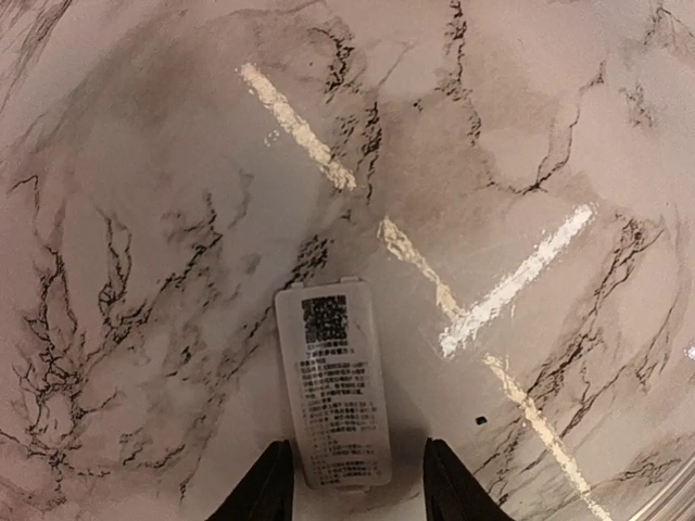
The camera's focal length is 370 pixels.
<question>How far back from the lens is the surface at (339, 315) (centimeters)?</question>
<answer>Approx. 8.8 cm</answer>
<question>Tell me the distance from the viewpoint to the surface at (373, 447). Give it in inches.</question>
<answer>Approx. 3.5 in</answer>
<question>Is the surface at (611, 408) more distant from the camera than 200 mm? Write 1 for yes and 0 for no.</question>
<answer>0</answer>
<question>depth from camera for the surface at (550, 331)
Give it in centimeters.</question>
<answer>Approx. 9.2 cm</answer>
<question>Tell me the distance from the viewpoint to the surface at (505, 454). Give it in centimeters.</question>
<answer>Approx. 9.6 cm</answer>
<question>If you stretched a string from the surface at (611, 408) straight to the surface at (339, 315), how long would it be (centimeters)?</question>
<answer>Approx. 9.7 cm</answer>
